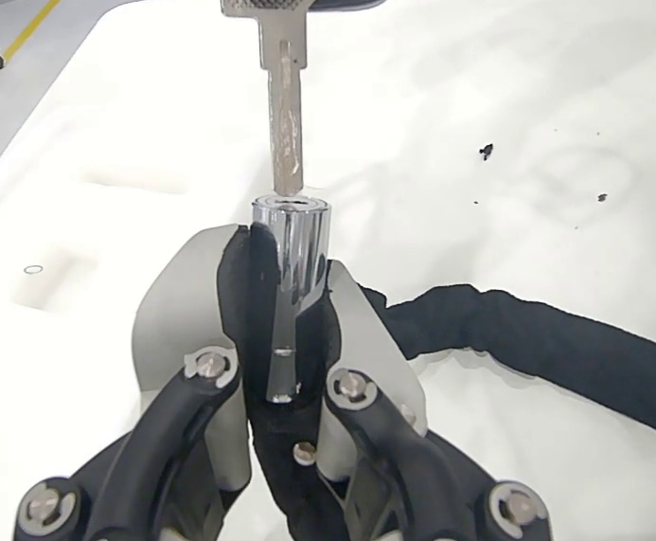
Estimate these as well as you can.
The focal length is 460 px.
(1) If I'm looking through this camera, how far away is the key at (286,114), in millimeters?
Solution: 101 millimeters
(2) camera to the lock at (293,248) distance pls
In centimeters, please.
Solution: 10.1 centimeters
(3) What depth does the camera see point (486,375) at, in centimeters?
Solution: 22.1 centimeters
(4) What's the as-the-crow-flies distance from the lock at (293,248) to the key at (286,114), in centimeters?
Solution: 3.0 centimeters
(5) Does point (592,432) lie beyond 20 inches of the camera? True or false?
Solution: False
